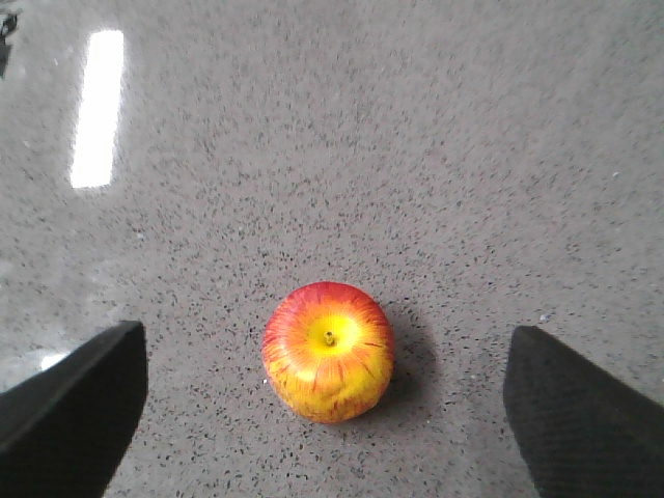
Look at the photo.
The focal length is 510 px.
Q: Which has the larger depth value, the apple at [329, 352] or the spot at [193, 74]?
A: The spot at [193, 74]
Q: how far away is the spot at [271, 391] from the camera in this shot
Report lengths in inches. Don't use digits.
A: Twelve inches
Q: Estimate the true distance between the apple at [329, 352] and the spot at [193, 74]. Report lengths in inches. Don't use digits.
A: Twelve inches
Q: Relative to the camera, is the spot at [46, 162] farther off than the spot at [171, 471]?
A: Yes
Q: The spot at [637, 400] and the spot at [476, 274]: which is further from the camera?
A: The spot at [476, 274]
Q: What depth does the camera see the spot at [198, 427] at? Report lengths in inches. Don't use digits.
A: Twelve inches
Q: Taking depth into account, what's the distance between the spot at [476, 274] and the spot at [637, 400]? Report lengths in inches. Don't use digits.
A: Eleven inches
